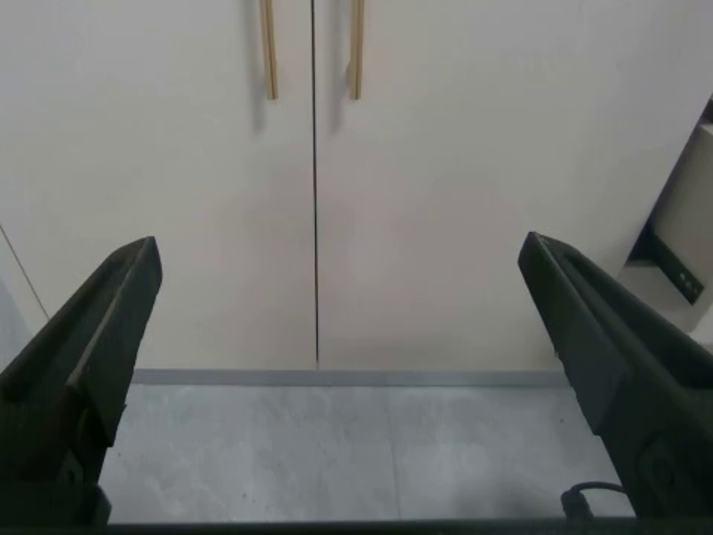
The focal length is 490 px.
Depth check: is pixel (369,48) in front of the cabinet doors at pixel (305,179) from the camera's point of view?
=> yes
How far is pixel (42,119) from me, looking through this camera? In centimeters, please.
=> approx. 48.8 cm
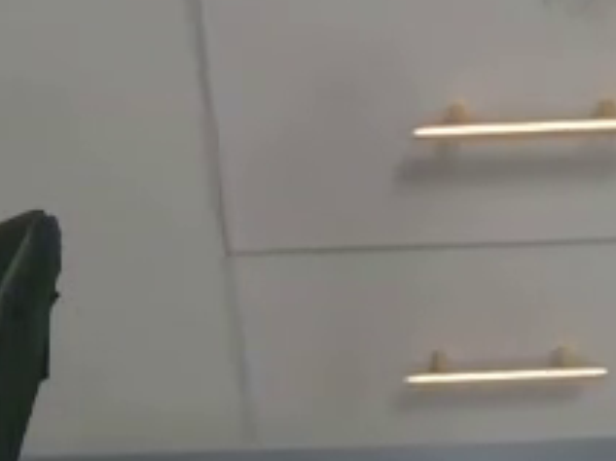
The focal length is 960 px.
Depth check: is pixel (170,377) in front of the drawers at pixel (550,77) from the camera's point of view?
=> no
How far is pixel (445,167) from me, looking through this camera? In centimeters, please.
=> approx. 63.8 cm
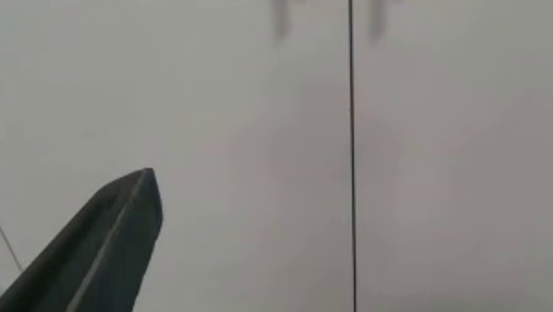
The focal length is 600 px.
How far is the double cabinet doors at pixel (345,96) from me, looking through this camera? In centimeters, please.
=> approx. 56.5 cm
